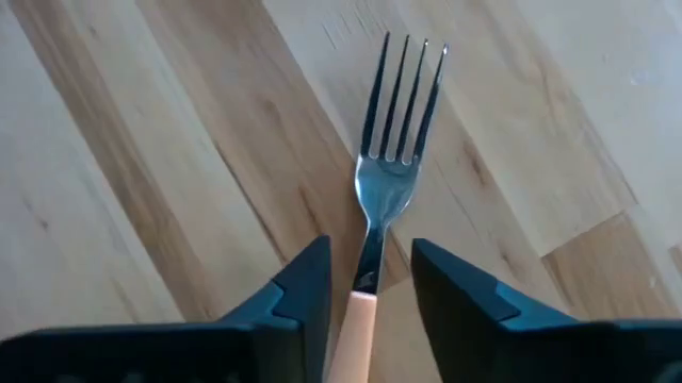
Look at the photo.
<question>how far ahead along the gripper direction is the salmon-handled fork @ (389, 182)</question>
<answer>Approx. 0.027 meters.</answer>
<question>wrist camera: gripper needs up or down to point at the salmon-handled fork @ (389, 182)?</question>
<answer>Up.</answer>
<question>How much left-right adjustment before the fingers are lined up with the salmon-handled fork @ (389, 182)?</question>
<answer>Right 0.005 meters.</answer>
